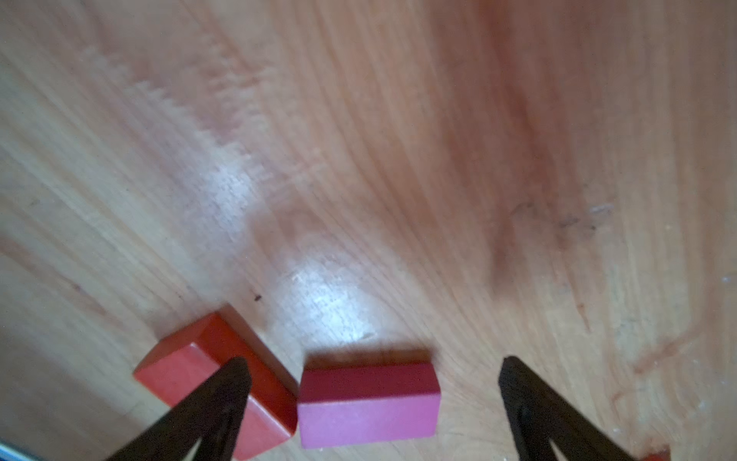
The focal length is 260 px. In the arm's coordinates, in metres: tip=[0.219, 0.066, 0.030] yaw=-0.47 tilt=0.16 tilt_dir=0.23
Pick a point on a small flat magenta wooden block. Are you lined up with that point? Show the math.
Small flat magenta wooden block: pixel (369, 402)
Going straight down, the gripper lands at: (367, 332)
Error right in the picture ≈ -0.001 m
Error up in the picture ≈ -0.023 m
Picture right, in the arm's axes = (cos(yaw), sin(yaw)) = (cos(-0.47), sin(-0.47)) = (0.892, -0.453)
Picture up, in the arm's axes = (-sin(yaw), cos(yaw)) = (0.453, 0.892)
Move = error right × picture right + error up × picture up = -0.001 × (0.892, -0.453) + (-0.023) × (0.453, 0.892) = (-0.011, -0.020) m
Goal = tip + move = (0.219, 0.066) + (-0.011, -0.020) = (0.208, 0.046) m
Length of the move = √((-0.011)² + (-0.020)²) = 0.023 m
Lined up (within 0.02 m)? 0.023 ≥ 0.02, so no
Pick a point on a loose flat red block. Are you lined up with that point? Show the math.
Loose flat red block: pixel (187, 371)
Going straight down, the gripper lands at: (367, 332)
Error right in the picture ≈ -0.066 m
Error up in the picture ≈ 0.001 m
Picture right, in the arm's axes = (cos(yaw), sin(yaw)) = (cos(-0.47), sin(-0.47)) = (0.892, -0.453)
Picture up, in the arm's axes = (-sin(yaw), cos(yaw)) = (0.453, 0.892)
Move = error right × picture right + error up × picture up = -0.066 × (0.892, -0.453) + 0.001 × (0.453, 0.892) = (-0.058, 0.031) m
Goal = tip + move = (0.219, 0.066) + (-0.058, 0.031) = (0.161, 0.097) m
Length of the move = √((-0.058)² + 0.031²) = 0.066 m
Lined up (within 0.02 m)? 0.066 ≥ 0.02, so no
